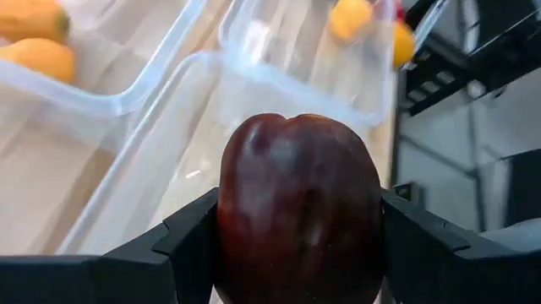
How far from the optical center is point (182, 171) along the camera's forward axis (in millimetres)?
338

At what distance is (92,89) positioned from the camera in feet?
1.084

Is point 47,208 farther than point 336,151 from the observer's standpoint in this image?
Yes

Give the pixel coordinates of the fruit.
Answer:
(295,203)

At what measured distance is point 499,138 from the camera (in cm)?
238.9

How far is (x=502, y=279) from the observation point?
49 mm

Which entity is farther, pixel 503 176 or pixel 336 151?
pixel 503 176

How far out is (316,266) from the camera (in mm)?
80

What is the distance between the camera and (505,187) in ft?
6.964

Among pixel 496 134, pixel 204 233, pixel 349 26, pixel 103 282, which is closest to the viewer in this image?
pixel 103 282

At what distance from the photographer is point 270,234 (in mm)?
79

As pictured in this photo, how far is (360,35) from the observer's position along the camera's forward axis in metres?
0.524

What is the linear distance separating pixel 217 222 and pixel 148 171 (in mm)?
270

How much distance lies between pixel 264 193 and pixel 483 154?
108.65 inches

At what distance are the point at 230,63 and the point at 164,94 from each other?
6.3 centimetres

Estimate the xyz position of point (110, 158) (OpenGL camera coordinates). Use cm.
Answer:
(-18.6, -0.5, -31.2)

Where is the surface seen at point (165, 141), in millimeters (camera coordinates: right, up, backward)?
(-134, 16, -343)

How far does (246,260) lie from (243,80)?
19.9 centimetres
